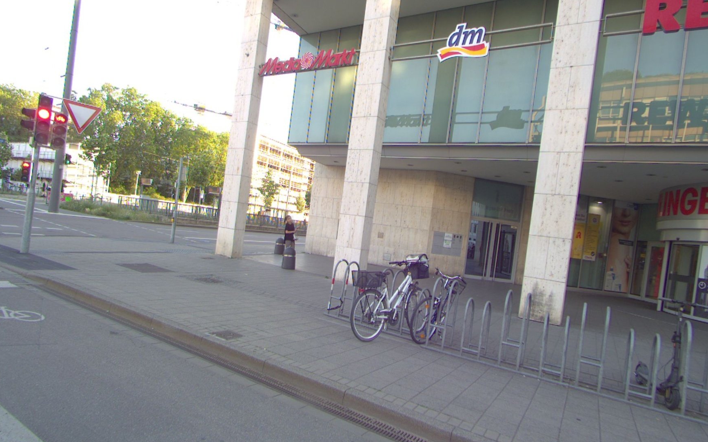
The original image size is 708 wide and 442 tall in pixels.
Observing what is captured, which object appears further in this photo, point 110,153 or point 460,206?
point 110,153

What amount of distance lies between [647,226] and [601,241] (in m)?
2.42

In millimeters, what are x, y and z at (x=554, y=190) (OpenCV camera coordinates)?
(4417, -646, 9015)

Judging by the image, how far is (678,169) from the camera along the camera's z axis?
1146 centimetres

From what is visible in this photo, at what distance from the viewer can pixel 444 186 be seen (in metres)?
17.0

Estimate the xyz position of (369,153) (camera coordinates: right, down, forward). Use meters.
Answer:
(0.44, -1.84, 11.43)

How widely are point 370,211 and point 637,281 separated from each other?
14.6 m

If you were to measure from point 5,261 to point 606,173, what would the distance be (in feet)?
53.4

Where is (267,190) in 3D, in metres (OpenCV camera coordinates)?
(-10.33, -3.45, 47.78)

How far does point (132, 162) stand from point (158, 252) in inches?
2848

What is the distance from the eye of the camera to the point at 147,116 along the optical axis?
255 ft

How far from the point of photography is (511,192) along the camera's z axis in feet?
65.1

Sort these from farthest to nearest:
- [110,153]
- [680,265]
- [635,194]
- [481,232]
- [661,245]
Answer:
1. [481,232]
2. [110,153]
3. [680,265]
4. [661,245]
5. [635,194]

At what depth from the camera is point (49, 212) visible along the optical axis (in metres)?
22.0

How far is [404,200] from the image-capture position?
17.5 m

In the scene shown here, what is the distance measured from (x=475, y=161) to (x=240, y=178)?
8.11 meters

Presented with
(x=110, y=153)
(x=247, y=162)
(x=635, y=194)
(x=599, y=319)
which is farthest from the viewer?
(x=110, y=153)

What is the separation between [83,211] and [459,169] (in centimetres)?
2526

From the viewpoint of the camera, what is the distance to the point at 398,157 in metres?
15.1

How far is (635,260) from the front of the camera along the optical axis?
18585 mm

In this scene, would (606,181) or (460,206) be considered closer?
(606,181)

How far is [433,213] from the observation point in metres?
16.9

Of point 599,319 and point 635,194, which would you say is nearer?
point 599,319
